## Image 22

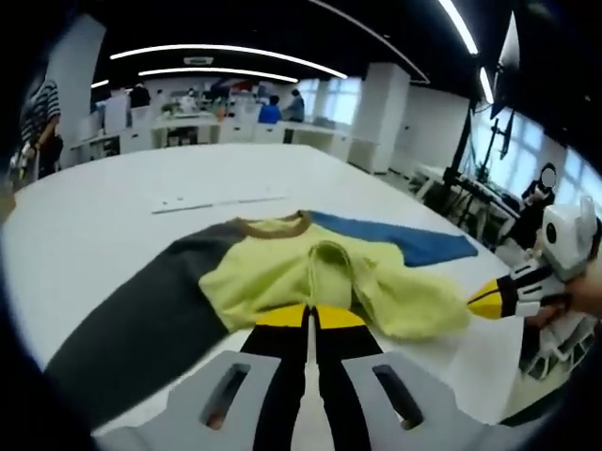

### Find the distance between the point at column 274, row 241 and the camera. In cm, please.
29.0cm

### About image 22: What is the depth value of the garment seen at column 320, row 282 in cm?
19.9cm

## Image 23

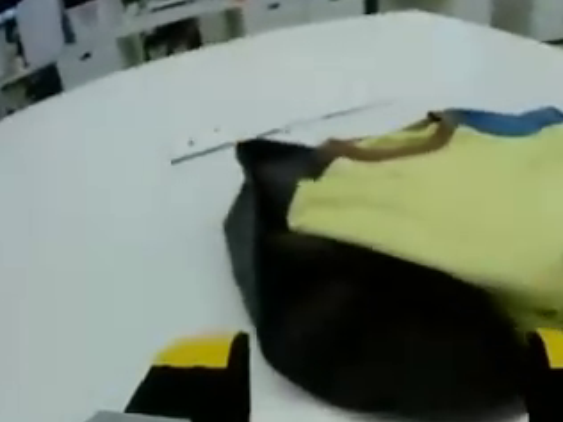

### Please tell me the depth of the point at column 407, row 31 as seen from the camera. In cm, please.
73.6cm

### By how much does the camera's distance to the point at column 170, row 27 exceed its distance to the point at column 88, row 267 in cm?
374.1cm

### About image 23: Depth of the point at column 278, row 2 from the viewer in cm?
204.1cm

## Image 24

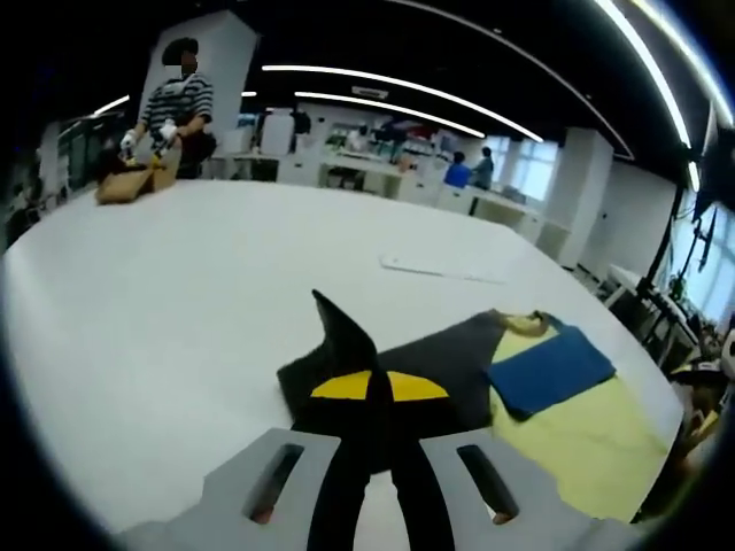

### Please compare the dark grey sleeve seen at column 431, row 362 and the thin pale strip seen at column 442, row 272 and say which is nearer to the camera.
the dark grey sleeve

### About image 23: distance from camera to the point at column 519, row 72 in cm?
46.2cm

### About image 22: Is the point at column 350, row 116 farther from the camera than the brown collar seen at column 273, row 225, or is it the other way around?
the point at column 350, row 116

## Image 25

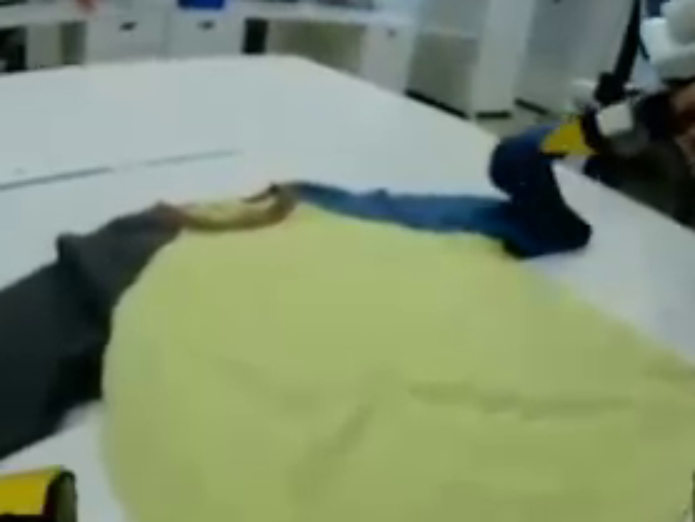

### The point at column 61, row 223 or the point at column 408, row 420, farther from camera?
the point at column 61, row 223

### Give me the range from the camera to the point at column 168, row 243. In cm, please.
39.0cm

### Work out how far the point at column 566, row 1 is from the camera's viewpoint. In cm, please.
426.3cm

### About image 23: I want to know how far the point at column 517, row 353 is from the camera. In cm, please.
14.0cm

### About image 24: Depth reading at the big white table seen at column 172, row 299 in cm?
24.5cm

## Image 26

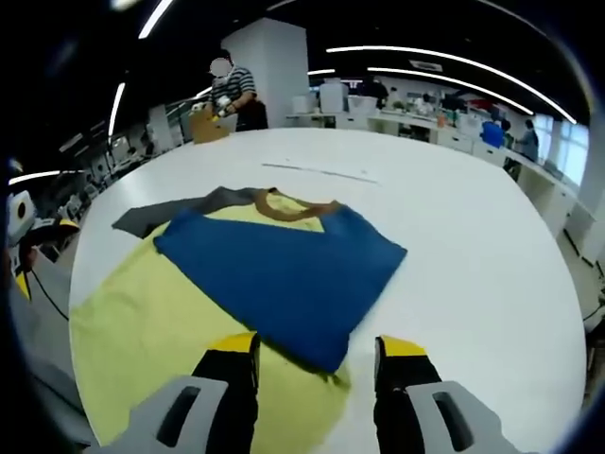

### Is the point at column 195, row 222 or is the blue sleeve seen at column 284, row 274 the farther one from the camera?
the point at column 195, row 222

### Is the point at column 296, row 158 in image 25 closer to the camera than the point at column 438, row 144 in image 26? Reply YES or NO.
YES

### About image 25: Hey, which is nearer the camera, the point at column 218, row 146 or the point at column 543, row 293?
the point at column 543, row 293

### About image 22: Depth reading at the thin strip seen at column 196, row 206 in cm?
33.8cm

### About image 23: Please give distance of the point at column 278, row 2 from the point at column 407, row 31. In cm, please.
158.6cm

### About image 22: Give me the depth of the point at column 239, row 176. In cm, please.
50.3cm

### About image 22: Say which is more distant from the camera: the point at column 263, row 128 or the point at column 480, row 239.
the point at column 263, row 128

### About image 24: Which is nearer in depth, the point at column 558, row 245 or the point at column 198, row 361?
the point at column 198, row 361

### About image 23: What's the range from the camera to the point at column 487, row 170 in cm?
27.3cm

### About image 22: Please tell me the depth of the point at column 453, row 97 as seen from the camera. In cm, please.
275.0cm

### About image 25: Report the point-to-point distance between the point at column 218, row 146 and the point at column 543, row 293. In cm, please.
40.2cm

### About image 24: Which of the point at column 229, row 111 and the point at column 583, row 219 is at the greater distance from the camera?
the point at column 583, row 219

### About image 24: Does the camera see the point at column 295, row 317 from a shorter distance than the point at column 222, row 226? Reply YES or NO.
YES

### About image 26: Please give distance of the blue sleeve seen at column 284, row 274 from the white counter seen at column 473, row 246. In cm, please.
23.2cm

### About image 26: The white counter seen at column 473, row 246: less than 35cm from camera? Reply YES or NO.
YES

